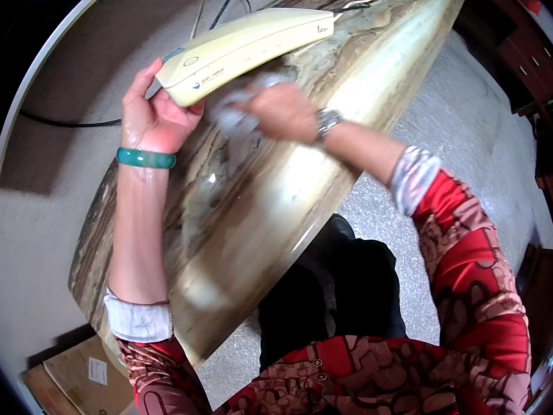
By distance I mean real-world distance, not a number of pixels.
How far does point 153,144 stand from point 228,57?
0.325 feet

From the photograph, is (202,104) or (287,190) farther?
(287,190)

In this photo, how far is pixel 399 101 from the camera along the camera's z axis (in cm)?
30.1

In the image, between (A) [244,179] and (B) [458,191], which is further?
(A) [244,179]

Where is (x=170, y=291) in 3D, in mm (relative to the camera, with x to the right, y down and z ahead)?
(-179, 140, 308)

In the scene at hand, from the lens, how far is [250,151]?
31.1 centimetres

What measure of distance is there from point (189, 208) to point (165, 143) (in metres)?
0.16

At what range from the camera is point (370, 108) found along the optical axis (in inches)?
11.93

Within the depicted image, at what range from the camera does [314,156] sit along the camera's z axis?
307 millimetres

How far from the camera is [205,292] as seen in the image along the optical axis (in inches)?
11.94

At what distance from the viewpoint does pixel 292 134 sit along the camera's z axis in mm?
265

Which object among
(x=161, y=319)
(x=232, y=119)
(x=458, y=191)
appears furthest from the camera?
(x=232, y=119)

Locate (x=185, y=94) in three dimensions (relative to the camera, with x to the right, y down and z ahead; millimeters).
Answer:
(-75, -91, 143)

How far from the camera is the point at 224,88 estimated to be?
28.3cm

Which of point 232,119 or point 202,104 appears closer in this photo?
point 202,104

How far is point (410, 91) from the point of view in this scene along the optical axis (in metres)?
0.30

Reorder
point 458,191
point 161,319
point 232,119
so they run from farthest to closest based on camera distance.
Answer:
1. point 232,119
2. point 161,319
3. point 458,191

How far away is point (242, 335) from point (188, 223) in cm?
62.6

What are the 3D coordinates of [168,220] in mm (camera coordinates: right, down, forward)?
(-176, 22, 316)

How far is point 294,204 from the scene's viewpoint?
30.6 centimetres

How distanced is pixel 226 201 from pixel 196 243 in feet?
0.27

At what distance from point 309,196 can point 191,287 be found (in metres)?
0.23

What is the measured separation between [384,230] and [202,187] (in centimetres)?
65.3
